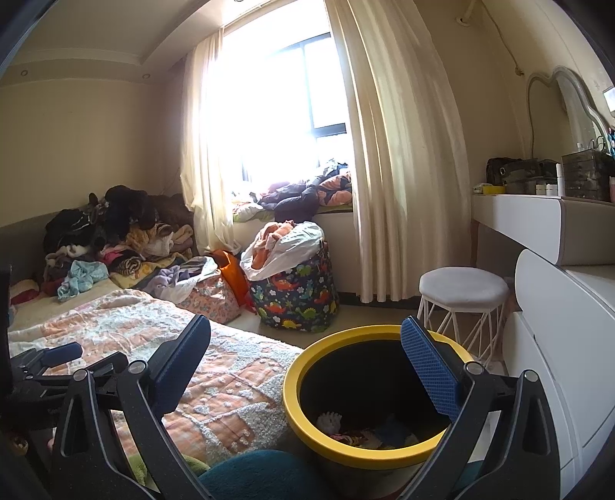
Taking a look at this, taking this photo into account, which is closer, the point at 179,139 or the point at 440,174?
the point at 440,174

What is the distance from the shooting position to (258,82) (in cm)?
223.0

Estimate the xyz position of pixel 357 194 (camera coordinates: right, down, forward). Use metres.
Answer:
(0.276, -0.312, 1.223)

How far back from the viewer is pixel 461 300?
0.583 meters

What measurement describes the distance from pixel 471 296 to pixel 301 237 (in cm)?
86.2

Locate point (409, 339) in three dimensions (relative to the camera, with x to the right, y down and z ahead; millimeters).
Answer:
(51, 42, 102)

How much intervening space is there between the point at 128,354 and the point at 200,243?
1601mm

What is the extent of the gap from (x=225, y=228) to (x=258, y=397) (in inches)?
65.80

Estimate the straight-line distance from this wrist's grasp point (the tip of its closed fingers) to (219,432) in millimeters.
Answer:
232

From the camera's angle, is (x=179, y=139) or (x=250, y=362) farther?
(x=179, y=139)

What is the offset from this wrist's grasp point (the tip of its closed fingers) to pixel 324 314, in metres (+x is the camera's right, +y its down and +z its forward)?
(0.104, 0.316, 1.184)

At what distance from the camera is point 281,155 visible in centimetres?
232.1

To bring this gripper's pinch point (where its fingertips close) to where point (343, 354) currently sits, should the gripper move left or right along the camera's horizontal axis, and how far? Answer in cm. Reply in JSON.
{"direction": "right", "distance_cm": 6.1}

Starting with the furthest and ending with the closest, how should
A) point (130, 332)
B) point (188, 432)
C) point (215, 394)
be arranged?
point (130, 332) > point (215, 394) > point (188, 432)

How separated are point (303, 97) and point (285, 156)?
68.3 cm

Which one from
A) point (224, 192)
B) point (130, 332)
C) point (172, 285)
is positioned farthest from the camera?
point (224, 192)

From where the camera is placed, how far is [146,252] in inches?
60.09

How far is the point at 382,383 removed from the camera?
14.44 inches

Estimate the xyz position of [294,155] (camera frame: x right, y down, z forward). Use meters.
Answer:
(-0.119, -0.986, 2.271)

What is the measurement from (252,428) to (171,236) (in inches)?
69.11

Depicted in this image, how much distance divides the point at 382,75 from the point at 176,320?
1.498 meters

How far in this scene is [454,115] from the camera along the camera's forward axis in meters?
0.911

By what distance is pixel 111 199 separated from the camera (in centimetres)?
135.4

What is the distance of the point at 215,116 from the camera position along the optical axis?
5.326 feet

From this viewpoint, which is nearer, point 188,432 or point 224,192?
point 188,432

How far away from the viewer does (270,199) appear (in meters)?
1.753

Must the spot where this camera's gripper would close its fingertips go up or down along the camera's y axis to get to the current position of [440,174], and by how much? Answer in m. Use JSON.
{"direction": "up", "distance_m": 0.430}
